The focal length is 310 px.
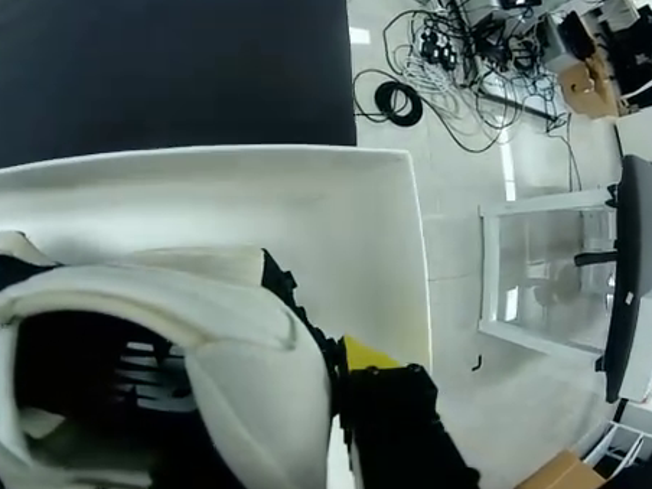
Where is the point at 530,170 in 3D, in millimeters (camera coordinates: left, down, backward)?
(-1067, -365, -1290)

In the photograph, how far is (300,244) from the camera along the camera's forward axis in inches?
8.74

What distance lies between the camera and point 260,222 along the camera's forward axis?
21.2cm

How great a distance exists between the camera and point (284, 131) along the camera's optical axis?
0.748 feet

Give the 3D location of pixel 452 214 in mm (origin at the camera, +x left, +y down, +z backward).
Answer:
(-514, -118, -1157)

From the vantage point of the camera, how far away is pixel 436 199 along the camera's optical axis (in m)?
1.136

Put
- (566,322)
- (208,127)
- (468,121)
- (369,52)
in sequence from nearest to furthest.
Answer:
(208,127), (369,52), (468,121), (566,322)

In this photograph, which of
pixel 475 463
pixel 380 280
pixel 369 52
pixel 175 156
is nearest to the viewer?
pixel 175 156

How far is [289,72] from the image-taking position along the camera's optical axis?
22.8 centimetres

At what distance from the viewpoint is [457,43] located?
3.761ft

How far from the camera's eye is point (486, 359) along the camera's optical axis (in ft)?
4.079

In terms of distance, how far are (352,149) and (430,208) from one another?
1115 mm

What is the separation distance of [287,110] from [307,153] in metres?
0.155

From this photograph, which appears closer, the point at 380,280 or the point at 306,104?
the point at 380,280

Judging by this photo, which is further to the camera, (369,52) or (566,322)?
(566,322)

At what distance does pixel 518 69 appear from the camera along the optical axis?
1133 mm

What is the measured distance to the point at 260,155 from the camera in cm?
9.5

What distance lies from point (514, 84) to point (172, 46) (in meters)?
1.553

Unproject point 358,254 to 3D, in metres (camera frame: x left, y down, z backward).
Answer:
(-0.017, 0.005, -0.154)

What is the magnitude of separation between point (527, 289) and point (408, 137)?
0.975 m

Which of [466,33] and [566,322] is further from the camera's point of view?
[566,322]

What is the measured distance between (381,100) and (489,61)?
63.9cm

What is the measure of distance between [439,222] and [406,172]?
112.4cm
